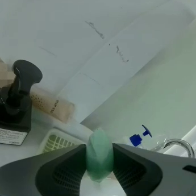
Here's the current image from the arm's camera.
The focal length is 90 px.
Say the depth of the surface at 43,91. Use cm. No need to be exact.
Answer: about 17 cm
Find the depth of the surface at 133,110. Use cm. No need to be exact.
Answer: about 46 cm
delta depth the surface at 84,86 vs the surface at 96,150? Use cm. No need to be exact.
Answer: about 11 cm
